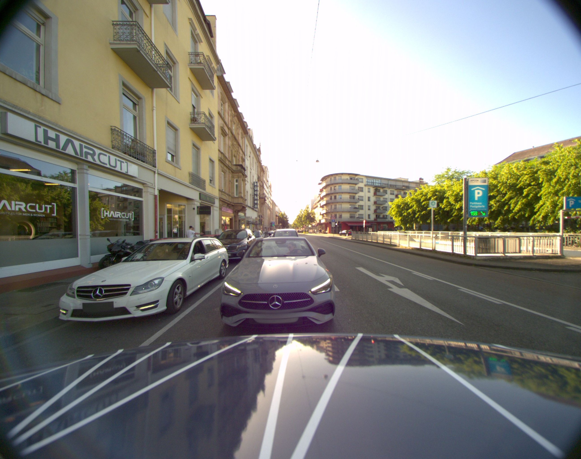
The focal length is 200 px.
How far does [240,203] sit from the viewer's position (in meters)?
23.8

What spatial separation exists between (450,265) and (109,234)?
1762 centimetres

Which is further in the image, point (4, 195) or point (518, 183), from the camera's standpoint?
point (518, 183)

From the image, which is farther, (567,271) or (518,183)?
(518,183)

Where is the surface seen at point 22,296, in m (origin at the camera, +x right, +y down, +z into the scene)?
(-6.55, 1.58, 4.97)

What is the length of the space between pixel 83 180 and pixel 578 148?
2787 cm

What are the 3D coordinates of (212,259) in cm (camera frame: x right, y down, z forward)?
(-231, 81, 594)

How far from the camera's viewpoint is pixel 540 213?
612 inches

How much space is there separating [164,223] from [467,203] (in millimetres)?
17449

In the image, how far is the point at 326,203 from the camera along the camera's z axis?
6578 centimetres

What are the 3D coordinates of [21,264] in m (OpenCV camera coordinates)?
(-6.97, 0.85, 5.27)

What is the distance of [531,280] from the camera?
681 cm

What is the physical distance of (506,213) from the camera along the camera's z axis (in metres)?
18.8

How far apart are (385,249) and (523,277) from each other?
373 inches

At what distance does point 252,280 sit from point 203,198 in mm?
14113

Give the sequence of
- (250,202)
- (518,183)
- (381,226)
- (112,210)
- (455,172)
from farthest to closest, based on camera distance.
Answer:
1. (381,226)
2. (455,172)
3. (250,202)
4. (518,183)
5. (112,210)

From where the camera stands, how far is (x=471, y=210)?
10.2 m

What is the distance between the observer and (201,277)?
203 inches

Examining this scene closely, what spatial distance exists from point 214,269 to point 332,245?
15438 mm

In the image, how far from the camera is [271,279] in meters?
3.32

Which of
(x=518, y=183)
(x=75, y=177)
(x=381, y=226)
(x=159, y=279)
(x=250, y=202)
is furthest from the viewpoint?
(x=381, y=226)

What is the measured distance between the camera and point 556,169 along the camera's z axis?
15072 millimetres

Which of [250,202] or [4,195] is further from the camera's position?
[250,202]
